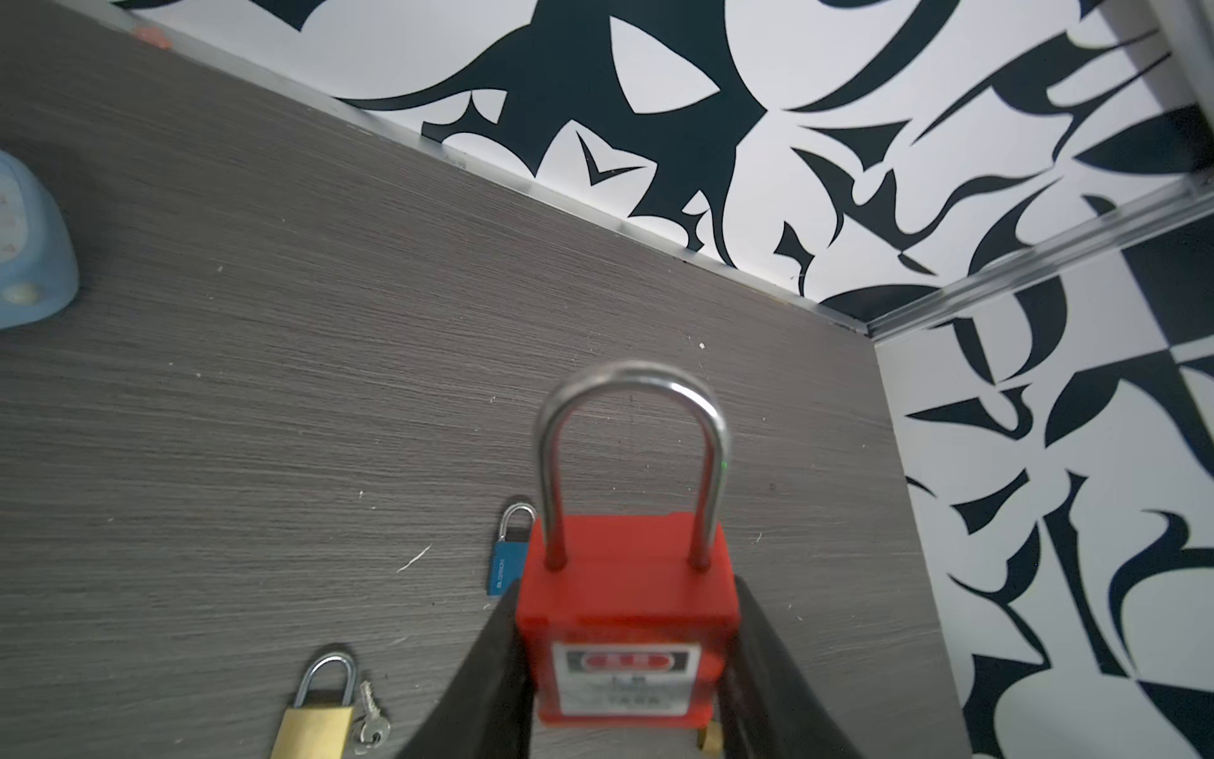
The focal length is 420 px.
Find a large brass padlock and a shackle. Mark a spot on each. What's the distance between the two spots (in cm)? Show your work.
Large brass padlock: at (313, 731), depth ≈ 24.1 cm
Shackle: at (343, 657), depth ≈ 26.0 cm
Gap in the image plane ≈ 2.7 cm
Depth gap = 26.0 - 24.1 = 1.9 cm
Distance = √(gap in the image plane² + depth gap²) = √(2.7² + 1.9²) = 3.3 cm
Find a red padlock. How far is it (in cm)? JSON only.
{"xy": [626, 618], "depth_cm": 7.2}
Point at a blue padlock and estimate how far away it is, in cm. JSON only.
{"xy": [508, 551], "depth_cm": 32.0}
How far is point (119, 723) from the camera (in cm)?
21.5
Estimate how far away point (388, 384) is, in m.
0.328
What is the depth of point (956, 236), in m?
0.596
